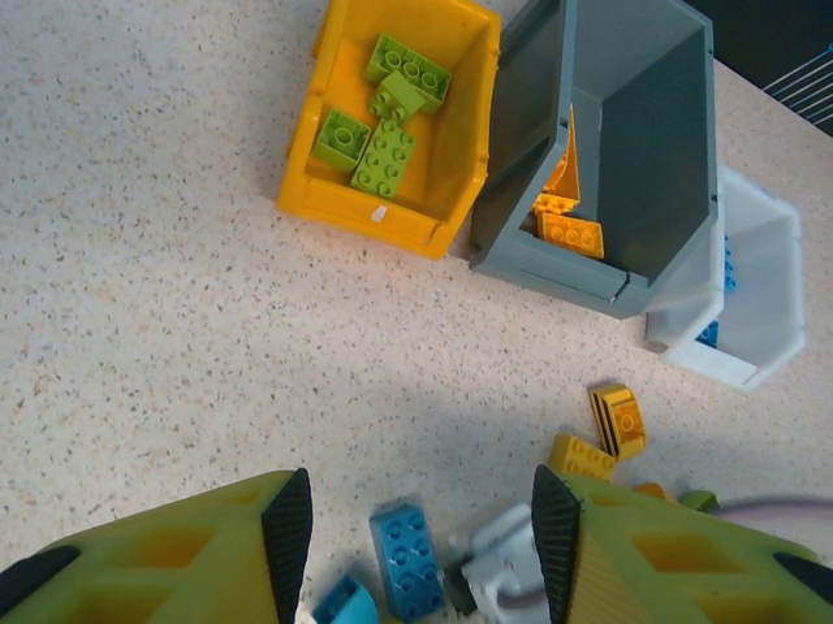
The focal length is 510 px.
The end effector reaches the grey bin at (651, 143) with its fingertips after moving 0.195 m to the right, 0.004 m up and 0.391 m forward.
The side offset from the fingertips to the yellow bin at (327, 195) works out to 0.062 m to the left.
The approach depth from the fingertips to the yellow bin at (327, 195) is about 0.250 m.
